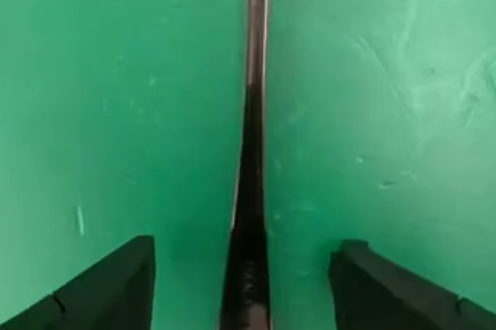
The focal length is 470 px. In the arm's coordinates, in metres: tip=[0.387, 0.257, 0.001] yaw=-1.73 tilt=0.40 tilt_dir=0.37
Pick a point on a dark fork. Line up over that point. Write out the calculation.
Dark fork: at (246, 204)
Spot straight below the gripper: (245, 256)
Offset right in the picture: about 0.000 m
Offset up in the picture: about 0.013 m
Picture right, in the arm's axes = (cos(yaw), sin(yaw)) = (cos(-1.73), sin(-1.73)) = (-0.159, -0.987)
Picture up, in the arm's axes = (-sin(yaw), cos(yaw)) = (0.987, -0.159)
Move = offset right * picture right + offset up * picture up = 0.000 * (-0.159, -0.987) + 0.013 * (0.987, -0.159) = (0.013, -0.002) m
Target = tip + move = (0.387, 0.257) + (0.013, -0.002) = (0.400, 0.255) m
Distance to move = sqrt(0.013^2 + (-0.002)^2) = 0.013 m
Lined up to begin with (within 0.02 m)? 0.013 < 0.02, so yes
